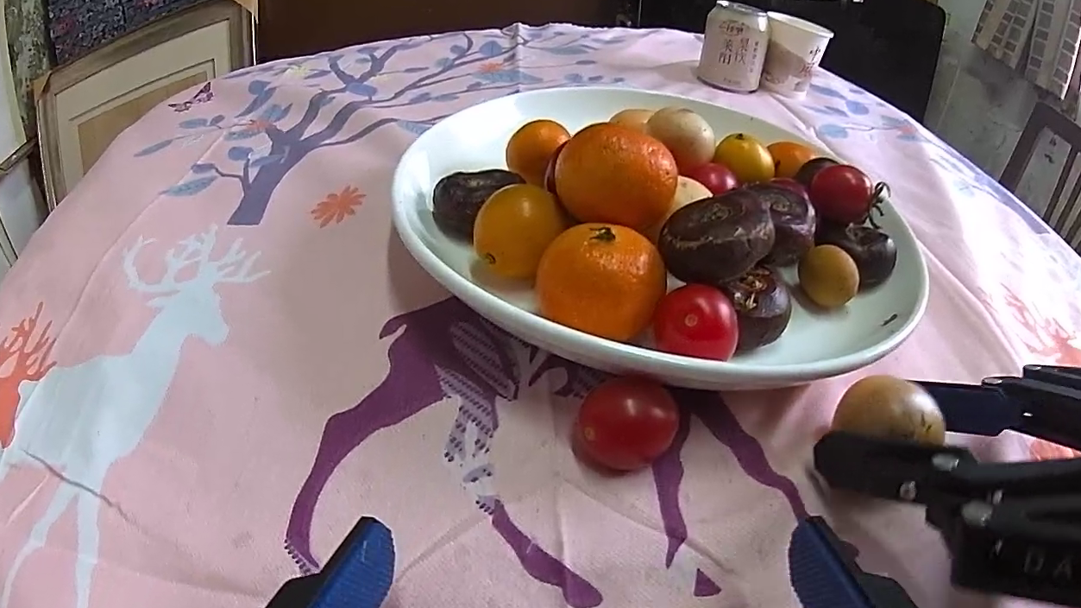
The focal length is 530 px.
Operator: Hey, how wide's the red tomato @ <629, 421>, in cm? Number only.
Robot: 3.2
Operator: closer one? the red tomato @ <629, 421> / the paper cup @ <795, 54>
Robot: red tomato
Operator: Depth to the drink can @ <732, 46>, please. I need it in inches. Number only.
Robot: 16.8
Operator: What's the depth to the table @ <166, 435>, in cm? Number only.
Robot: 15.0
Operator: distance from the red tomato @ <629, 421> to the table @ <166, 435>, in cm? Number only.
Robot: 16.9
